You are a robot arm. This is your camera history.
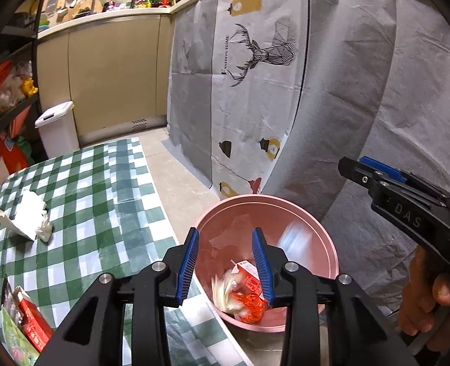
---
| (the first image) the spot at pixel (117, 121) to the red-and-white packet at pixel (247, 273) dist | 112cm |
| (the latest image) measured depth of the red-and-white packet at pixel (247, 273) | 39cm |
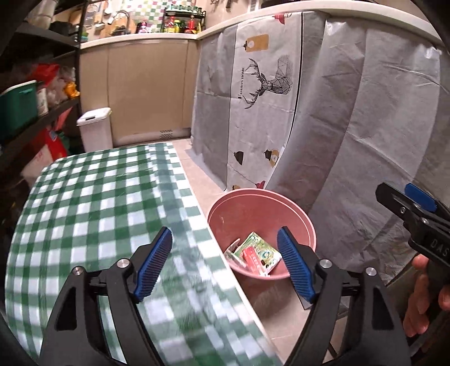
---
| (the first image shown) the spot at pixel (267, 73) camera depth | 36cm |
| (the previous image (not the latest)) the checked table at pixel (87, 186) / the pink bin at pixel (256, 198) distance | 33cm |
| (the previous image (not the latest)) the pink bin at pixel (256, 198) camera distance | 35cm |
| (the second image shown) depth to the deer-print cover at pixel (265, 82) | 47cm |
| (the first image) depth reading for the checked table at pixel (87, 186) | 27cm |
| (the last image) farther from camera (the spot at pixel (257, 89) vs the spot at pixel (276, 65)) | the spot at pixel (257, 89) |
